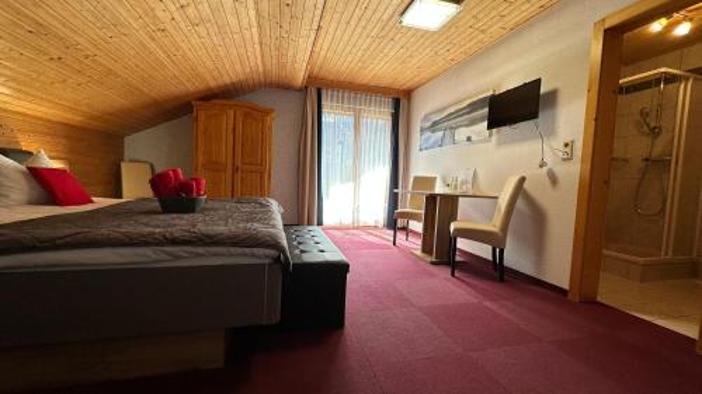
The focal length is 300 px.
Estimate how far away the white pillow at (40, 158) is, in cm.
237.0
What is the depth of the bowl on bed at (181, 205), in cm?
181.6
